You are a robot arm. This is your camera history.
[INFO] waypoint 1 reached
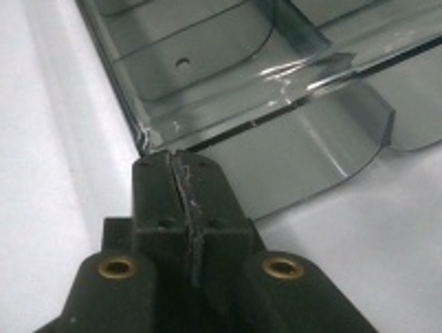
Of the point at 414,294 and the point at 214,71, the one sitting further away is the point at 214,71.
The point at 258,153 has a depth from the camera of 158 mm.
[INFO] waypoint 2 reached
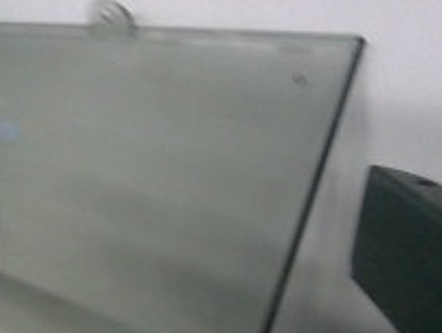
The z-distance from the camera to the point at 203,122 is 157 mm.
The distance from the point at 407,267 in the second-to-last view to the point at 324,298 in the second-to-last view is 73 mm.
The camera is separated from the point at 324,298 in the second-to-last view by 68 mm.
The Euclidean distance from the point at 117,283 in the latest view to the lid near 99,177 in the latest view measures 37 mm.
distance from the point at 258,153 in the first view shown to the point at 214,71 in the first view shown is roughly 40 mm
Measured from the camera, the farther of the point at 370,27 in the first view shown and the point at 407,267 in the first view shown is the point at 370,27 in the first view shown.
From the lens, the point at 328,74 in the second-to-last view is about 112 mm away.
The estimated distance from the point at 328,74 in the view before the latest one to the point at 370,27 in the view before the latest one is 81 mm.
